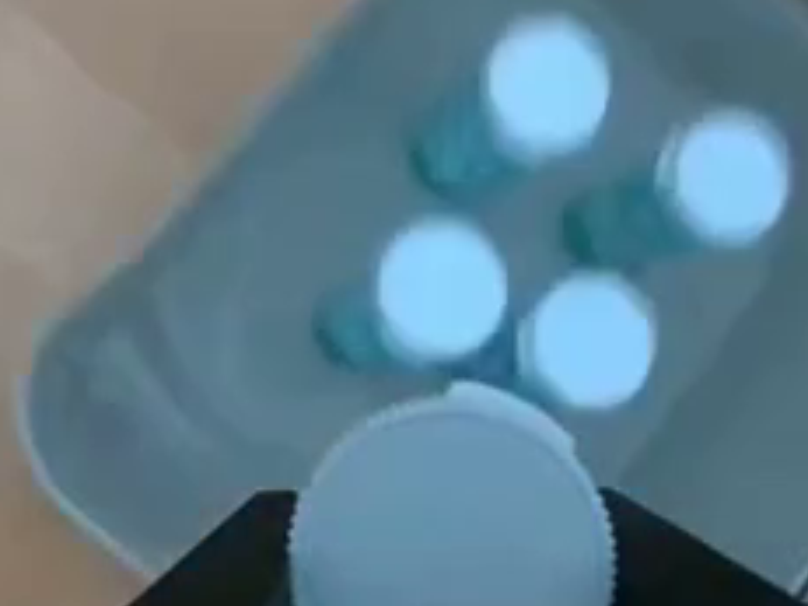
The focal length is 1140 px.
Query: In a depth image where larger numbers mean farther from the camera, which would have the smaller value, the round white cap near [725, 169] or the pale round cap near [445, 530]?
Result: the pale round cap
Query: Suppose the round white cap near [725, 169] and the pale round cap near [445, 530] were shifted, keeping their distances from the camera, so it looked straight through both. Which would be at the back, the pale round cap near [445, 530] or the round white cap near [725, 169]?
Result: the round white cap
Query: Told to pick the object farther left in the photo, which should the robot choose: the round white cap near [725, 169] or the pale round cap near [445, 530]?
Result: the pale round cap
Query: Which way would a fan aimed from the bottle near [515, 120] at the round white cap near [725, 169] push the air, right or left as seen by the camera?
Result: right
